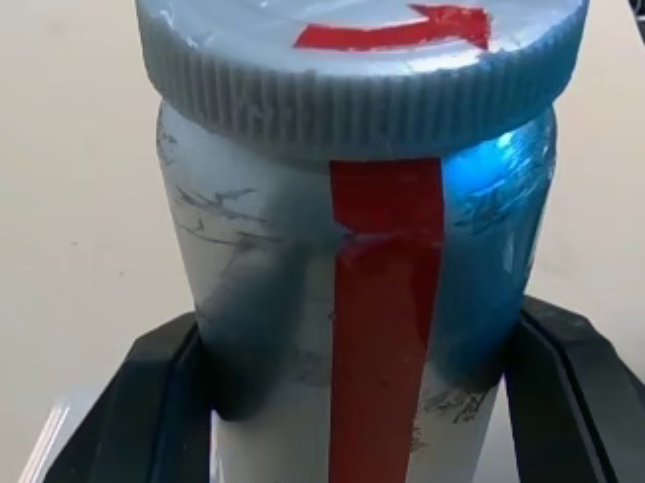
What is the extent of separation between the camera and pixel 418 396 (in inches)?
4.04

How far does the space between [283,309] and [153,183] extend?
0.327 metres

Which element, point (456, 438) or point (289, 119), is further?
point (456, 438)

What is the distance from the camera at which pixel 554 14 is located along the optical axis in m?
0.081

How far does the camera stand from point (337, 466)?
4.32 inches

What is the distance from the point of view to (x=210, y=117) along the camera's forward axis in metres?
0.079

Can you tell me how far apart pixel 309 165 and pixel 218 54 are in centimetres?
1.4

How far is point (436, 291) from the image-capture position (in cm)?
9.1

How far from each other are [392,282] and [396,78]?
2.5cm

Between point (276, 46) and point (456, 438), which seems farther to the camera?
point (456, 438)

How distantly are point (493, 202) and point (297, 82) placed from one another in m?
0.027

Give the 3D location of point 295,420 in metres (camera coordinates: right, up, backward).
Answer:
(-0.004, -0.025, -0.106)

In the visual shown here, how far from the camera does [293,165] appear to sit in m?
0.080

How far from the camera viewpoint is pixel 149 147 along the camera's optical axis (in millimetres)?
434

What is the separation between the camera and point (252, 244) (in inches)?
3.46

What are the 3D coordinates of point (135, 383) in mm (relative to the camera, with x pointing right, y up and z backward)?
(-24, -18, -99)

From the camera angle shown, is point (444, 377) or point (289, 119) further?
point (444, 377)

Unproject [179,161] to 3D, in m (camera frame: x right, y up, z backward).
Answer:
(-0.016, 0.009, -0.090)

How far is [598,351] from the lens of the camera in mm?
101
